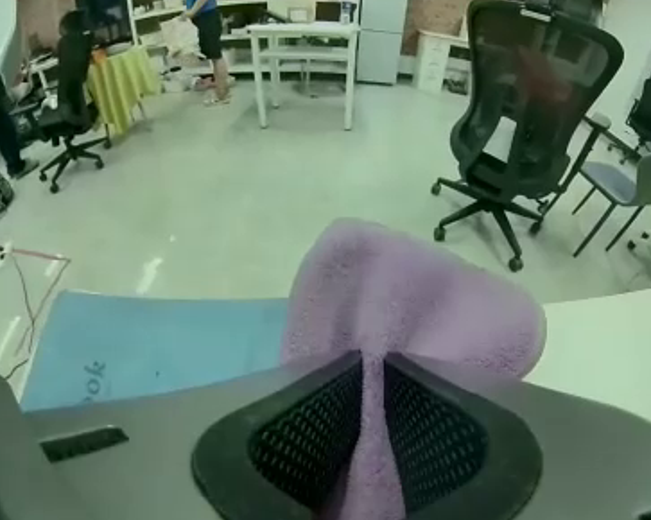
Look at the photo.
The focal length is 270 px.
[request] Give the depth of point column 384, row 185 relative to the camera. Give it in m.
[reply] 1.53 metres
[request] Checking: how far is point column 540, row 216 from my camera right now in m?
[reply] 1.18 metres
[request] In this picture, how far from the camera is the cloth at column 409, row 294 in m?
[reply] 0.12 metres
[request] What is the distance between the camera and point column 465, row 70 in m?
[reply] 2.84 metres
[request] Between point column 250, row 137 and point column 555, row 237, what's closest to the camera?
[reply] Point column 555, row 237
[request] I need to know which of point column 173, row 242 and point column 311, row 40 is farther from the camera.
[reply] Point column 311, row 40
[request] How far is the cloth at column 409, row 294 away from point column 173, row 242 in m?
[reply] 1.38 metres
